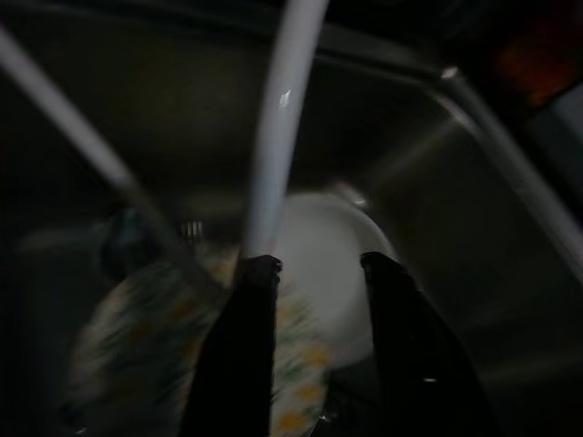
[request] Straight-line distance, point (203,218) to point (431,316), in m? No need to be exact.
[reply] approximately 0.31m
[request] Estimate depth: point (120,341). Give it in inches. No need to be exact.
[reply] approximately 9in
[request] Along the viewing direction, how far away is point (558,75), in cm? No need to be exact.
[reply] approximately 42cm
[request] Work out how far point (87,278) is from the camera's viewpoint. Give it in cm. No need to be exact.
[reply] approximately 28cm
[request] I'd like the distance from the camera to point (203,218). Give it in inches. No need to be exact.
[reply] approximately 14in
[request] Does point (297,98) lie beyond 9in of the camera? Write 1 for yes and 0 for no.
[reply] 0
